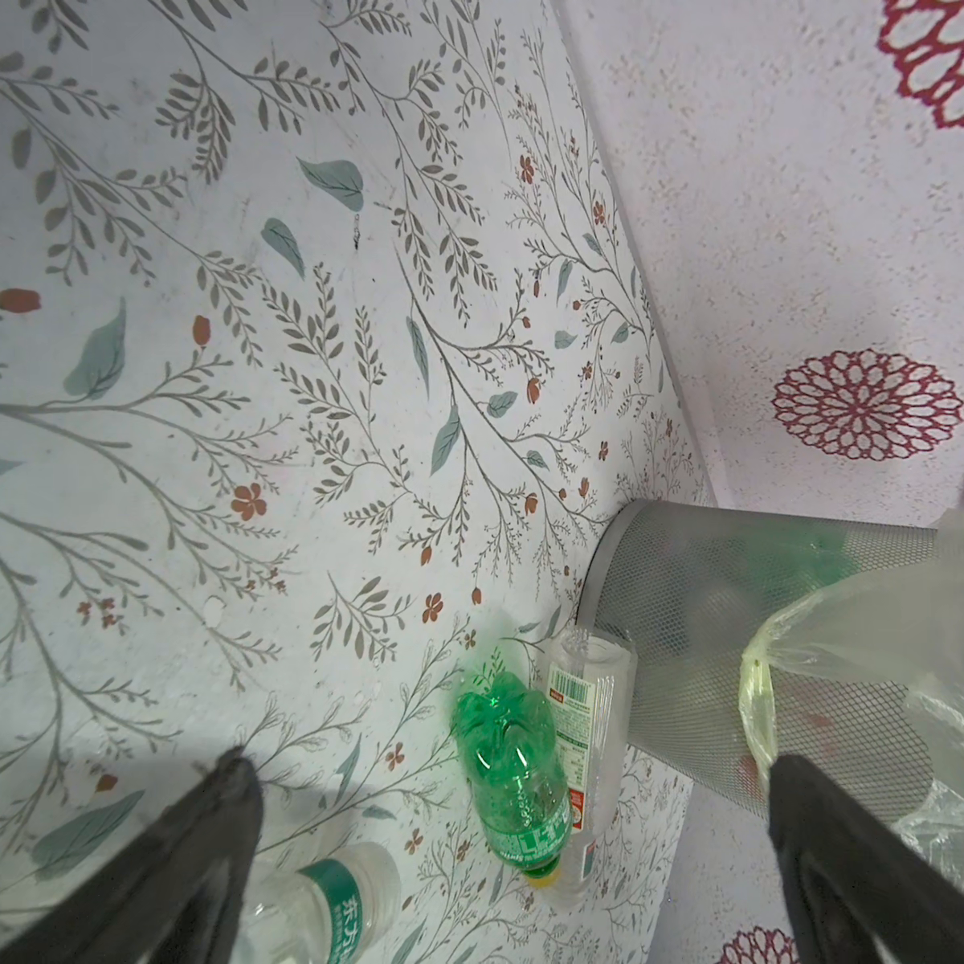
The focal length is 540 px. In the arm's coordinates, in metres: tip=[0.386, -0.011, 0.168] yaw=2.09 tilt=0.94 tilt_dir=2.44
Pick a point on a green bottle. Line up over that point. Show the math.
Green bottle: at (505, 731)
Spot straight below the gripper: (147, 577)
Offset right in the picture ≈ 0.156 m
Offset up in the picture ≈ -0.127 m
Picture right, in the arm's axes = (cos(yaw), sin(yaw)) = (cos(2.09), sin(2.09)) = (-0.496, 0.868)
Picture up, in the arm's axes = (-sin(yaw), cos(yaw)) = (-0.868, -0.496)
Move = offset right · picture right + offset up · picture up = 0.156 · (-0.496, 0.868) + (-0.127) · (-0.868, -0.496) = (0.033, 0.198) m
Target = tip + move = (0.386, -0.011) + (0.033, 0.198) = (0.419, 0.187) m
Distance to move = √(0.033² + 0.198²) = 0.201 m
Lined up before moving (within 0.02 m)? 0.201 ≥ 0.02, so no
